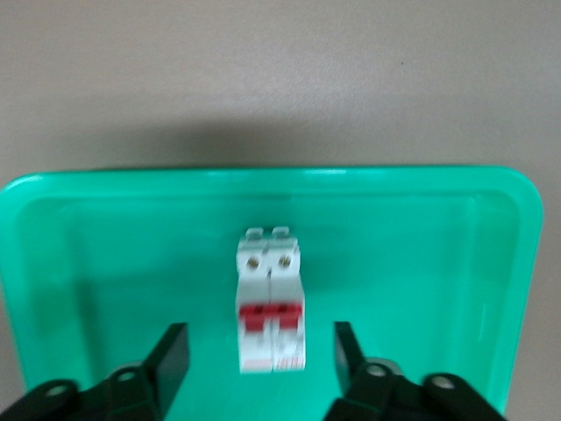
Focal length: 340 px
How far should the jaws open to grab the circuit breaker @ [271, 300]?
4 cm
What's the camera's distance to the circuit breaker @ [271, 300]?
17 cm
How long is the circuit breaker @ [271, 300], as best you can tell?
8 cm
